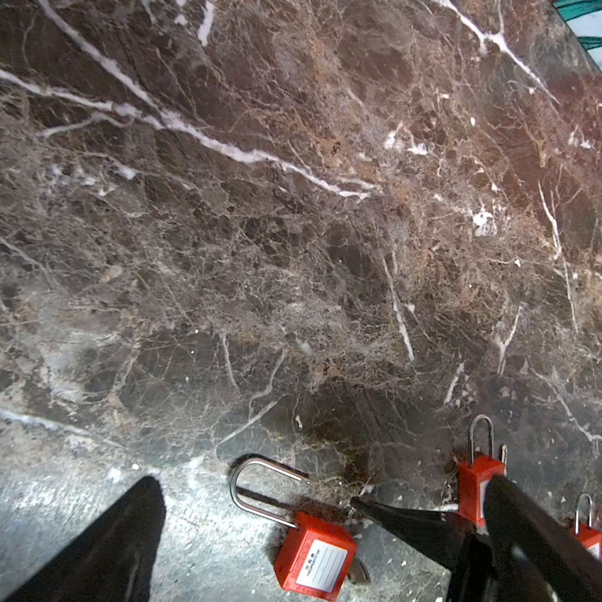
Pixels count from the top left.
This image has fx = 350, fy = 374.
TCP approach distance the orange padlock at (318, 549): 0.075 m
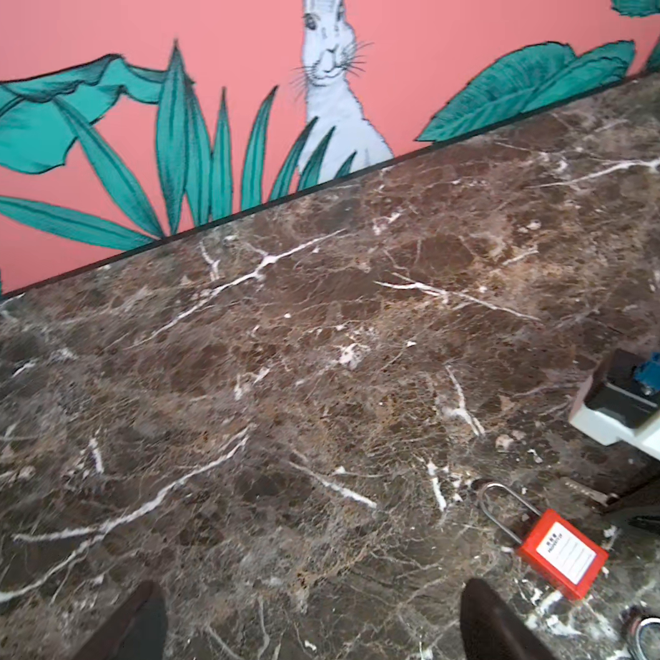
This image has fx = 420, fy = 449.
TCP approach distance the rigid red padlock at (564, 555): 0.147 m
